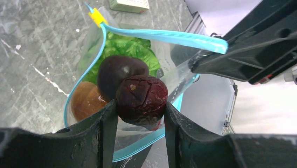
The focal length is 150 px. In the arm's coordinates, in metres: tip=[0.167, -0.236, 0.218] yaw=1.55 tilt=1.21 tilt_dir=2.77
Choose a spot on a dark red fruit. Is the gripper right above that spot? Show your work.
Dark red fruit: at (142, 96)
Where the gripper would land: (74, 107)
Offset right in the picture ≈ -0.017 m (as if seen from straight overhead; perspective puts the point's pixel right of the landing spot)
Offset up in the picture ≈ 0.003 m
Picture right, in the arm's axes = (cos(yaw), sin(yaw)) = (cos(1.55), sin(1.55)) = (0.021, 1.000)
Picture up, in the arm's axes = (-sin(yaw), cos(yaw)) = (-1.000, 0.021)
Move = offset right * picture right + offset up * picture up = -0.017 * (0.021, 1.000) + 0.003 * (-1.000, 0.021) = (-0.003, -0.017) m
Goal = tip + move = (0.167, -0.236) + (-0.003, -0.017) = (0.164, -0.253) m
Length of the move = sqrt((-0.003)^2 + (-0.017)^2) = 0.017 m
Lined up (within 0.02 m)? 0.017 < 0.02, so yes
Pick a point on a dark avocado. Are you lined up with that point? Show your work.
Dark avocado: at (113, 70)
Where the gripper would land: (74, 107)
Offset right in the picture ≈ -0.022 m (as if seen from straight overhead; perspective puts the point's pixel right of the landing spot)
Offset up in the picture ≈ 0.033 m
Picture right, in the arm's axes = (cos(yaw), sin(yaw)) = (cos(1.55), sin(1.55)) = (0.021, 1.000)
Picture up, in the arm's axes = (-sin(yaw), cos(yaw)) = (-1.000, 0.021)
Move = offset right * picture right + offset up * picture up = -0.022 * (0.021, 1.000) + 0.033 * (-1.000, 0.021) = (-0.033, -0.021) m
Goal = tip + move = (0.167, -0.236) + (-0.033, -0.021) = (0.134, -0.257) m
Length of the move = sqrt((-0.033)^2 + (-0.021)^2) = 0.039 m
Lined up (within 0.02 m)? 0.039 >= 0.02, so no
